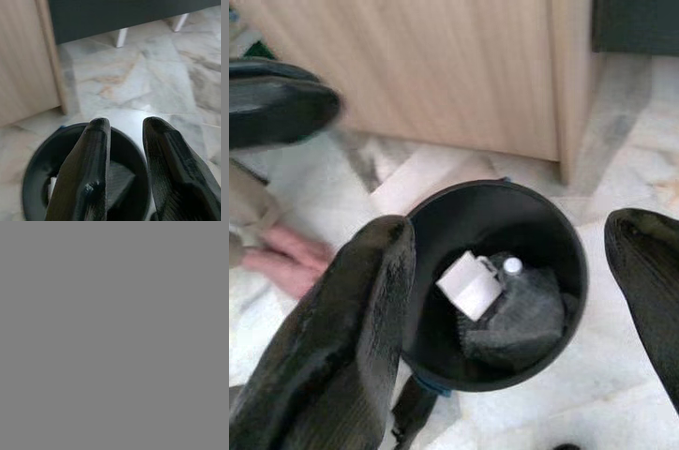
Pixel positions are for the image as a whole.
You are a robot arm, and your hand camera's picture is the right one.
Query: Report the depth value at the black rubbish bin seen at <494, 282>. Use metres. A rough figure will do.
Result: 0.63 metres
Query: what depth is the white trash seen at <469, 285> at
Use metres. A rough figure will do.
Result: 0.63 metres
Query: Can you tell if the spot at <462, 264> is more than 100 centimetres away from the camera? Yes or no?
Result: No
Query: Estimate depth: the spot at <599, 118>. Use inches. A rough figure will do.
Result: 33 inches
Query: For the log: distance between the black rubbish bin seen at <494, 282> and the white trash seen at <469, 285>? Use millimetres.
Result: 42 millimetres
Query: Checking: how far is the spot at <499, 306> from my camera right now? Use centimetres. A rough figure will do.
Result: 61 centimetres
